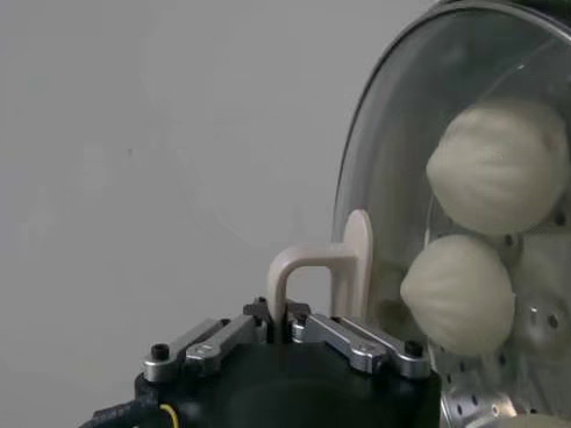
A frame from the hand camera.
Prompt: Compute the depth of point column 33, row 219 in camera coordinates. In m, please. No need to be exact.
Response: about 0.46 metres

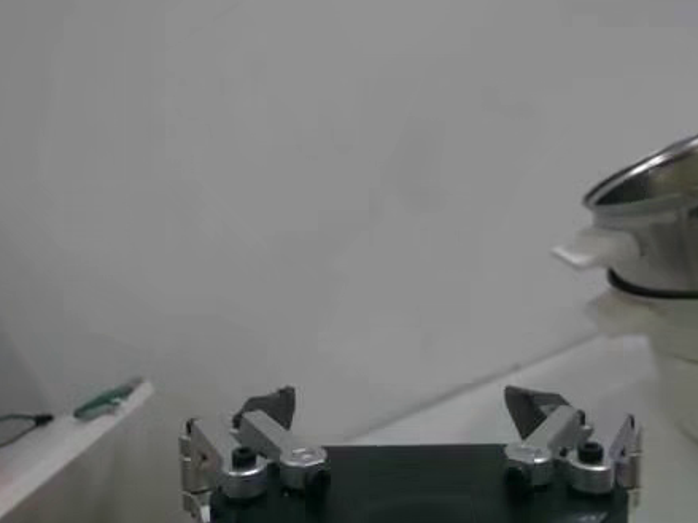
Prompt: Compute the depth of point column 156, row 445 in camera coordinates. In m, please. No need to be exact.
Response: about 0.80 metres

